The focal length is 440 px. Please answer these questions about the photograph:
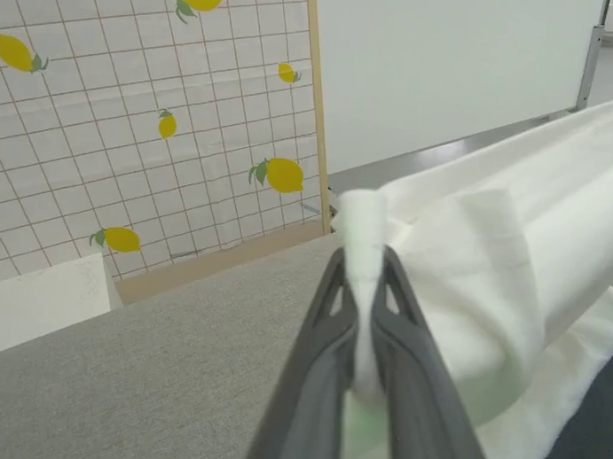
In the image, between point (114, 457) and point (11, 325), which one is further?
point (11, 325)

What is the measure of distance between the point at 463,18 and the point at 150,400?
1.187m

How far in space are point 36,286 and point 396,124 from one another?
914 millimetres

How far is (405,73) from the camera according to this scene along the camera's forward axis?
1126mm

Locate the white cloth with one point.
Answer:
[536, 227]

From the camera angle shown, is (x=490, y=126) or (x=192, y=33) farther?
(x=490, y=126)

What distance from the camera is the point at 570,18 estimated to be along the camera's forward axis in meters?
1.289

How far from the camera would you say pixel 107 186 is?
806mm

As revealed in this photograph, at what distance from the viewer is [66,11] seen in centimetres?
65.6

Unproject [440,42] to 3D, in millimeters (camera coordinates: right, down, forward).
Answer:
(360, -505, 1125)

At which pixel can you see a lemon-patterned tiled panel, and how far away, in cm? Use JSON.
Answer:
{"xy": [50, 102], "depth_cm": 70.5}

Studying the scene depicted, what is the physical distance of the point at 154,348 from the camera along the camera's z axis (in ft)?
1.138

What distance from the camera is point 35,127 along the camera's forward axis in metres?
0.713

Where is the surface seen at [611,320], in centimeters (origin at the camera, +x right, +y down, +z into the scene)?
(22.7, 6.8, 29.8)

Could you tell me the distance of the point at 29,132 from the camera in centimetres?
71.4

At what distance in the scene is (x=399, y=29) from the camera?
1.053 meters

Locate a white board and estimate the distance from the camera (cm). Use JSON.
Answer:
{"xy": [458, 33], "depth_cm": 113.2}

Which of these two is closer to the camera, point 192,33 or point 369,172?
point 192,33

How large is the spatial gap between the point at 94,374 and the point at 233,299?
0.117m

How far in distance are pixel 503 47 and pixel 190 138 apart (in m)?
0.969
